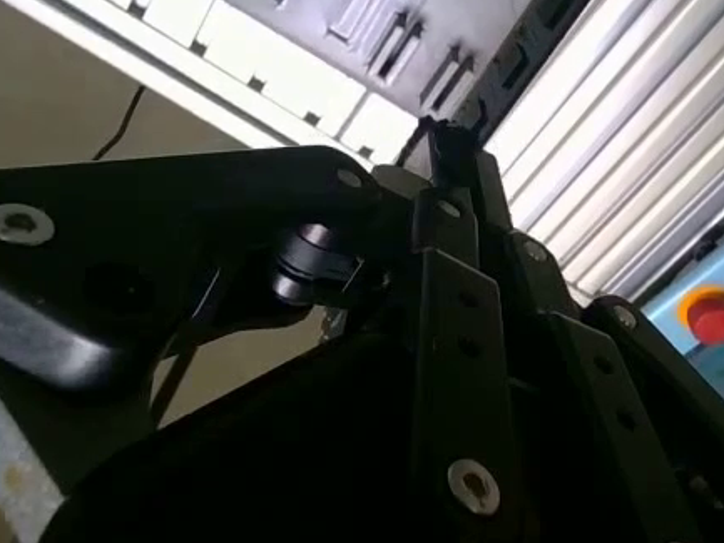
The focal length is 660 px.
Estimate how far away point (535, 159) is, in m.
0.426
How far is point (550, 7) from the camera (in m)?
0.152
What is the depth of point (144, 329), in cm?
6.8
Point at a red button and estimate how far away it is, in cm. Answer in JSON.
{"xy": [713, 321], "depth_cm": 41.1}
